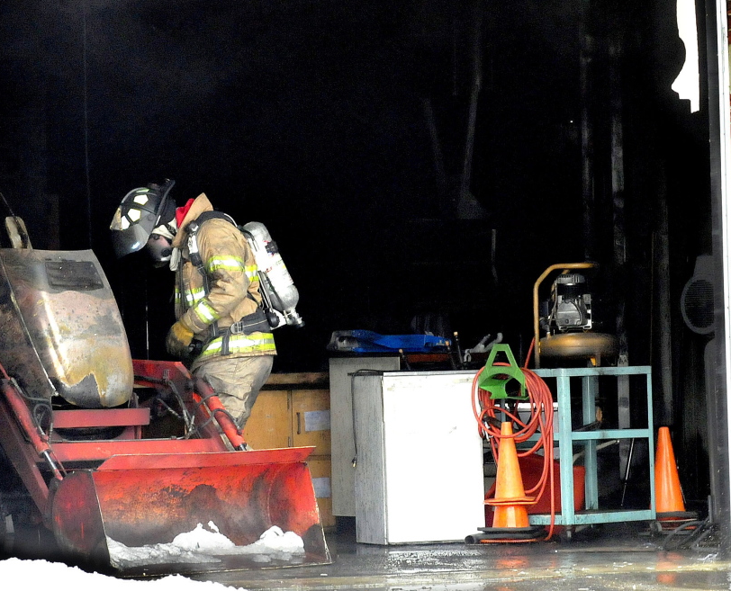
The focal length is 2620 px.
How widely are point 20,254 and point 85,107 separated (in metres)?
11.8

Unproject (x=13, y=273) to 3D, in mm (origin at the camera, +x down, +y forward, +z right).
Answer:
(-133, 16036, -2156)

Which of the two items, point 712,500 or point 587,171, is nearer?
point 712,500

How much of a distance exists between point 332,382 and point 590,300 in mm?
2076

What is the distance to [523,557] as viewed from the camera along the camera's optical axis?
16439 millimetres

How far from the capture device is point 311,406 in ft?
66.0

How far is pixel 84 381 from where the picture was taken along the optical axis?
15.7m

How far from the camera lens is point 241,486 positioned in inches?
602

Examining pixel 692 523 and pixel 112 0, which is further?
pixel 112 0

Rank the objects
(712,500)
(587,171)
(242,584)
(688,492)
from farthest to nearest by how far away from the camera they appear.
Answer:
(587,171)
(688,492)
(712,500)
(242,584)

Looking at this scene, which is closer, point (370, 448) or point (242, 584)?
point (242, 584)

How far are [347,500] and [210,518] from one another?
4.64 metres

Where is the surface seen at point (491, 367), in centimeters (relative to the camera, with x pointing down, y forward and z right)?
(49, 1764, 85)

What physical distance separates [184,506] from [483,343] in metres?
8.20

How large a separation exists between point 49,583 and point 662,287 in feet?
41.4

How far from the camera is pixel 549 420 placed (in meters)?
17.3

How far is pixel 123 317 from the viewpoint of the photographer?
28611 mm

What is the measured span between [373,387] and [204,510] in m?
2.95

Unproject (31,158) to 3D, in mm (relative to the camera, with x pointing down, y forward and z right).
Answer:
(-1403, 26814, -3420)

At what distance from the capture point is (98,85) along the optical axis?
28.2 meters

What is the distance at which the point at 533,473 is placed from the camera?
1902 centimetres

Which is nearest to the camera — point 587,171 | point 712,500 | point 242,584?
point 242,584

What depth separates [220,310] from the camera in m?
16.7
